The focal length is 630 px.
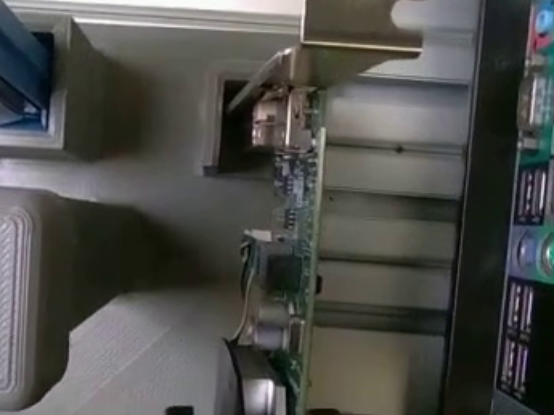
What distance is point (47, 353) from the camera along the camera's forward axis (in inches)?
3.12

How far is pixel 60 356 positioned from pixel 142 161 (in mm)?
137

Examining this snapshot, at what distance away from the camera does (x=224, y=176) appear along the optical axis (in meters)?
0.218

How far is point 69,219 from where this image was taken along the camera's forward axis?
3.46 inches

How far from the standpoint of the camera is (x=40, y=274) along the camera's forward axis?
0.077m

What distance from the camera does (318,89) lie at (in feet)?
0.457

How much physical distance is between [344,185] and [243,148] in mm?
45

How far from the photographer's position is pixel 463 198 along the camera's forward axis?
214 mm

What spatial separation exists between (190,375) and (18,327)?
0.146 meters

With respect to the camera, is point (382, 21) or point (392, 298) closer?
point (382, 21)

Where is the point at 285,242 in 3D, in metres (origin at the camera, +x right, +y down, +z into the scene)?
(0.002, 0.009, 0.159)

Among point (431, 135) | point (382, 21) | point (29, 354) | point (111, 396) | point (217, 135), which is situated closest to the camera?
point (29, 354)

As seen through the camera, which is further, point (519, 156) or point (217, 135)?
point (519, 156)

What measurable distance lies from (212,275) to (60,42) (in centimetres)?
9.0

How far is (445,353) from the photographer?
0.216 m

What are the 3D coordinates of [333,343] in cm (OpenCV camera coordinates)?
(2.0, 4.8, 22.6)

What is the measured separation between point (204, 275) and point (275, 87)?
0.091 meters

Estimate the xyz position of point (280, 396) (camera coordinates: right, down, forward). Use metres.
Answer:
(0.001, 0.043, 0.144)

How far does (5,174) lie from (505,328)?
6.81 inches

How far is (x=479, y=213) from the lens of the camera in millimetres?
213

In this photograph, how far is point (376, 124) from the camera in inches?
9.04

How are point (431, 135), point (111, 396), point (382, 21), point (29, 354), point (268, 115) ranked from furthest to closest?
point (431, 135) > point (111, 396) > point (268, 115) > point (382, 21) > point (29, 354)

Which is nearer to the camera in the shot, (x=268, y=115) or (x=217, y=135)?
(x=268, y=115)
